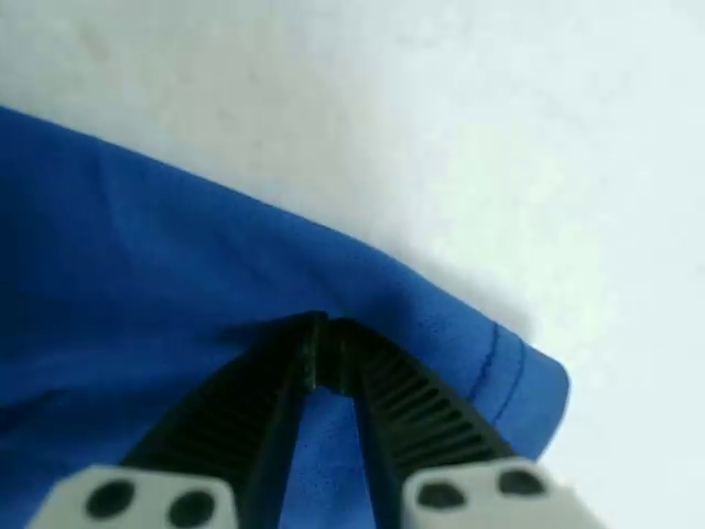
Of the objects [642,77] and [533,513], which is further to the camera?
[642,77]

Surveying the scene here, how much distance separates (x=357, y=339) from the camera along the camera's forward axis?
12.3cm

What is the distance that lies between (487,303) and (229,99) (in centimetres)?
8.7

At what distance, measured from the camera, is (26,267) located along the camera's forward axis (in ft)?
0.37

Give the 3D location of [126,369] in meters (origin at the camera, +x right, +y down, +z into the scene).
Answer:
(-0.060, 0.026, 0.125)

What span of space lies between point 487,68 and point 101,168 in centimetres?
9.5

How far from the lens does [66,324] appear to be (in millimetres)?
119

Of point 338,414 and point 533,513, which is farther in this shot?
point 338,414

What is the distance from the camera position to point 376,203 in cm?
13.1

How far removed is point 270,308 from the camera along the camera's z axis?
5.05 inches

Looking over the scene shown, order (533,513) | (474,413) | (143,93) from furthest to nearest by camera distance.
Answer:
(143,93)
(474,413)
(533,513)

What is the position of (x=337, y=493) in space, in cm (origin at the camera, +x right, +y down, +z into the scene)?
(-0.8, 6.5, 14.1)

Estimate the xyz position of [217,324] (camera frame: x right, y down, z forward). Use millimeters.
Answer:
(-38, 15, 126)

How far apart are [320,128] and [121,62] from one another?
0.155 feet

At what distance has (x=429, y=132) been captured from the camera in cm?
12.8

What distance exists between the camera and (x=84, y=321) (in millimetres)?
120

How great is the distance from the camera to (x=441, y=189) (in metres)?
0.13

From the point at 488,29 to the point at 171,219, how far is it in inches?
3.54

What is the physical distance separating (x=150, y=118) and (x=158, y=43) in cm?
1.7

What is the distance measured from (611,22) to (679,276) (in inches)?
2.92

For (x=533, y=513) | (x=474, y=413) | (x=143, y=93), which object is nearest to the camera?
(x=533, y=513)

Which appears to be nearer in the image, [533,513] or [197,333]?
[533,513]

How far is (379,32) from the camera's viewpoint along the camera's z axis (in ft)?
0.39
